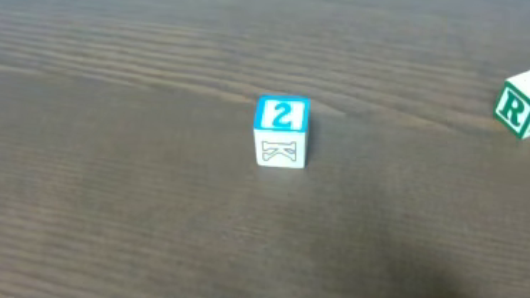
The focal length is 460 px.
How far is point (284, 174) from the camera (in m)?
0.276
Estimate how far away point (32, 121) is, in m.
0.297
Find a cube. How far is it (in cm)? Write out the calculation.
Location: (284, 110)
Opposite edges: (278, 165), (283, 96)
Size in the image = sqrt((283 - 278)^2 + (165 - 96)^2) = 69 px
Real size: about 4.1 cm
Depth = focal length * real size / size in the image = 460 * 4.1 / 69 = 27.3 cm
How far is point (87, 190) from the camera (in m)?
0.264
